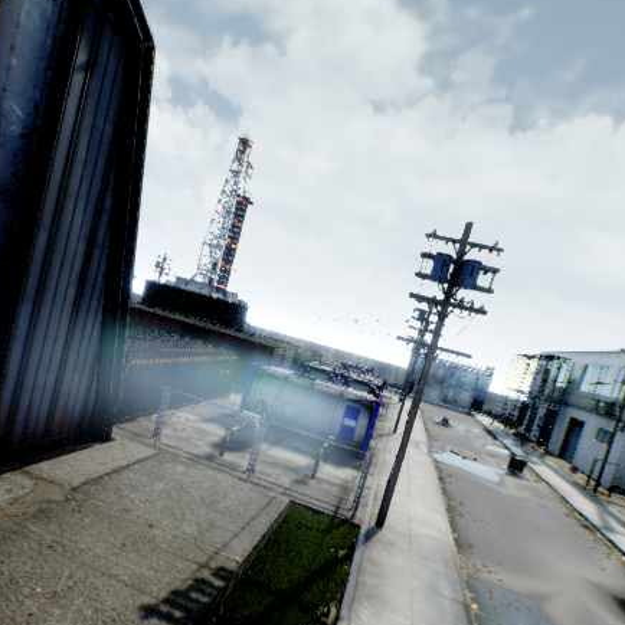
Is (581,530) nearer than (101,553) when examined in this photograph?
No

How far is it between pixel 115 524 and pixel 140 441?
7.23m

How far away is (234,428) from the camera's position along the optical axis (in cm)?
1764

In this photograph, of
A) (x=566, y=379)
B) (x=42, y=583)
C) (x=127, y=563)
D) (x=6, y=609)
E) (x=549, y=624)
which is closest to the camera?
(x=6, y=609)

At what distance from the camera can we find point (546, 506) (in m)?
24.0

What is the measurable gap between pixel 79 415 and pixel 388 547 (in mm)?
9777

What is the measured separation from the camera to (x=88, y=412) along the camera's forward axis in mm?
13101

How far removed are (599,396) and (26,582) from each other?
41.1 meters

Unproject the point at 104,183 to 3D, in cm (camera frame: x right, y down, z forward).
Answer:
(-533, -319, 1184)

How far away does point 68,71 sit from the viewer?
9885 mm

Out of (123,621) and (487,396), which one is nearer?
(123,621)

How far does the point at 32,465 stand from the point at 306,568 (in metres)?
7.22

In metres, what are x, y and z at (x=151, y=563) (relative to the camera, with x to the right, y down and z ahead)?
(-3.07, 4.82, 8.16)

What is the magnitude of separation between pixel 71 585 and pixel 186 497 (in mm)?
4541

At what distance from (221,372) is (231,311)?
1003 inches

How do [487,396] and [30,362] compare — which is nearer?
[30,362]

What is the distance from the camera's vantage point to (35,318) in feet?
34.4

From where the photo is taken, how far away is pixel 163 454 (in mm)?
14054

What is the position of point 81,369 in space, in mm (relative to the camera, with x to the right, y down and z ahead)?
(-6472, 1651, 12405)

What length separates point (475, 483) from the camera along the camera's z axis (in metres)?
24.8

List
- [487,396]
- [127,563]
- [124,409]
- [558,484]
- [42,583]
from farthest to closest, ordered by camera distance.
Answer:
[487,396] → [558,484] → [124,409] → [127,563] → [42,583]

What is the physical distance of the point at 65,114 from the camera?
1024 cm

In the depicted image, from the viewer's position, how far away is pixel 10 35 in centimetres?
868
